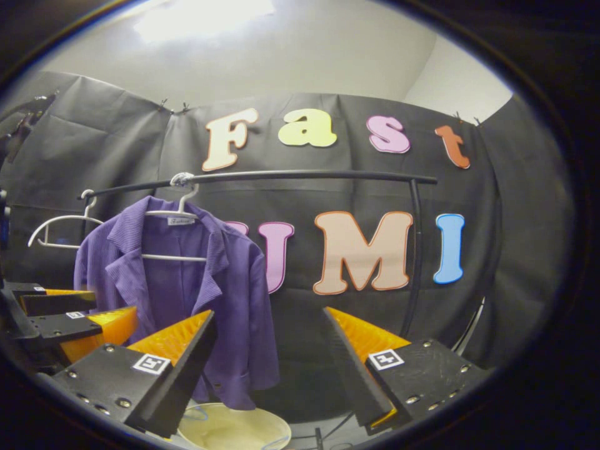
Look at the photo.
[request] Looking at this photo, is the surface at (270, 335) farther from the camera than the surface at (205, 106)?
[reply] No.
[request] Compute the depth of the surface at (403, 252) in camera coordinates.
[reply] 625 mm.
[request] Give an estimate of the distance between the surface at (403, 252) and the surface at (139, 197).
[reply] 996 mm.
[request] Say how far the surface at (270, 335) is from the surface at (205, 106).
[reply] 1201 mm.
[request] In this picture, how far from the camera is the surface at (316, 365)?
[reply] 599 mm.
